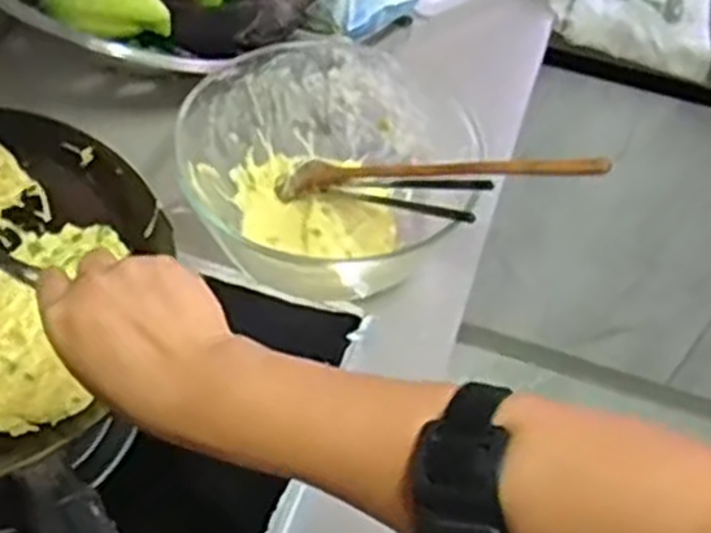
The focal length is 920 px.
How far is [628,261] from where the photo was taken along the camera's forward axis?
4.681 feet

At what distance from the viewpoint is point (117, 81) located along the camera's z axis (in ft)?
3.152

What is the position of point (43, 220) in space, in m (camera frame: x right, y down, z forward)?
(-0.252, -0.037, 0.729)

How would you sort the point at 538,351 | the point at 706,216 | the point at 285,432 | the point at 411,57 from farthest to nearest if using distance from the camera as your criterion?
the point at 538,351
the point at 706,216
the point at 411,57
the point at 285,432

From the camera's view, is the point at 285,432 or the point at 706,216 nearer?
the point at 285,432

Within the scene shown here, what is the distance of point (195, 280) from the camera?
1.542 ft

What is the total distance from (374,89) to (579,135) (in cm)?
48.6

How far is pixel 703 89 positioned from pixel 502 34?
250 mm

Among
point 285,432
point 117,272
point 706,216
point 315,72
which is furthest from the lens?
point 706,216

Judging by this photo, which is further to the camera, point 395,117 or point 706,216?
point 706,216

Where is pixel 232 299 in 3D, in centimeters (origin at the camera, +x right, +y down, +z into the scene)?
(-11.0, 2.9, 81.0)

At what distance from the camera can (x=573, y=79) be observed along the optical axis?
3.924 feet

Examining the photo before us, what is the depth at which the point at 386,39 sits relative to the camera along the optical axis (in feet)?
3.488

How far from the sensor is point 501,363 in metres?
1.630

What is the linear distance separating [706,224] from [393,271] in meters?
0.713

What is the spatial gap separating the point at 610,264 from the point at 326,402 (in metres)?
1.115

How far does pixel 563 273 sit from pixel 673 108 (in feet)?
1.214

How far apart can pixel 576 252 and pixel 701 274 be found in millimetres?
183

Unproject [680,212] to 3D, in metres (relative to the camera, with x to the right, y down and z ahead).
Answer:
(0.459, -0.076, 1.318)

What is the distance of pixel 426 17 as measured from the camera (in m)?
1.067

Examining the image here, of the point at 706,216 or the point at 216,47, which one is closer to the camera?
the point at 216,47

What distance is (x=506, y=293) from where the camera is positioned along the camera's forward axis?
153.7cm

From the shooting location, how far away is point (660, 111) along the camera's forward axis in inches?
46.97
